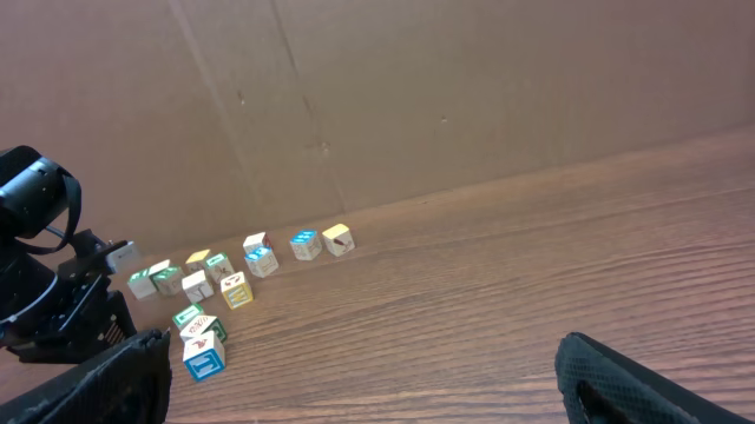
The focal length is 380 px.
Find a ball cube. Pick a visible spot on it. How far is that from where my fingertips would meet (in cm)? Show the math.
Where the fingertips would meet: pixel (373, 350), depth ≈ 9.5 cm
Ball cube: pixel (304, 242), depth ≈ 52.7 cm
Ahead = object depth − fingertip depth = 52.7 − 9.5 = 43.2 cm
Right of the fingertips ≈ -9.5 cm
Down from the fingertips ≈ 0.9 cm
Straight-line distance = √(ahead² + right² + down²) = √(43.2² + (-9.5)² + 0.9²) = 44.2 cm
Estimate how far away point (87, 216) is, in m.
0.75
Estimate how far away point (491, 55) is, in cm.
53.1
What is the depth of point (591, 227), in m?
0.42
